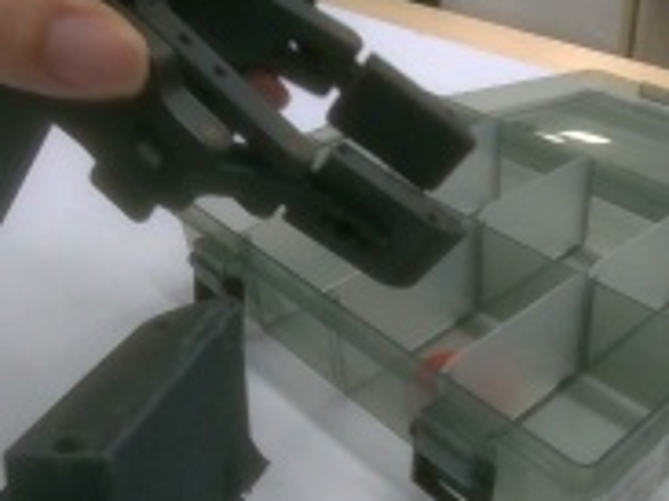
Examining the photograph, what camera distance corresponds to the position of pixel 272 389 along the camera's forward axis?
27.1cm

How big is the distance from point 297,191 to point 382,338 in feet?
0.179

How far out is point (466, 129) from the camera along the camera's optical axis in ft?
0.741

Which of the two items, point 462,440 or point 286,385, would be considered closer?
point 462,440

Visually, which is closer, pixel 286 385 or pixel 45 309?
pixel 286 385

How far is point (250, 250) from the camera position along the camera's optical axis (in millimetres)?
269

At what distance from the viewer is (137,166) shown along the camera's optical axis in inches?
7.55

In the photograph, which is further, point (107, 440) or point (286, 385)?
point (286, 385)

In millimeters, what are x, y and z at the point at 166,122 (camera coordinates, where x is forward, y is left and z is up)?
(177, 35, 27)

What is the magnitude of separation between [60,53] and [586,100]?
332mm

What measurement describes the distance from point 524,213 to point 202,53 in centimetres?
14.8

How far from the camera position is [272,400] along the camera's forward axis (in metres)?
0.267

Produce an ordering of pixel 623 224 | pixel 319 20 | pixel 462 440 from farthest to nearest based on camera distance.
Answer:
pixel 623 224
pixel 319 20
pixel 462 440

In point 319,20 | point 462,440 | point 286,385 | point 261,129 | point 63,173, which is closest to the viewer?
point 261,129

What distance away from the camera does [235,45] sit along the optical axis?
0.218m

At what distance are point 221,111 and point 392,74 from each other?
0.063 m

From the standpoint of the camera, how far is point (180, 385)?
0.266ft

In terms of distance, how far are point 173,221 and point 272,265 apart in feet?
0.401

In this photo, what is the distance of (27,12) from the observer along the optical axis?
16.1 cm

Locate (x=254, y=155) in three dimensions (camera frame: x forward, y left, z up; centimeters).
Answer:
(18.4, 1.7, 2.1)

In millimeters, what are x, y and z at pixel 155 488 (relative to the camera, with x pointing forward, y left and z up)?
(75, 16, -22)

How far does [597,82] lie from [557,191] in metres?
0.175

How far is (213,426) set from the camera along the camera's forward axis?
0.089 meters
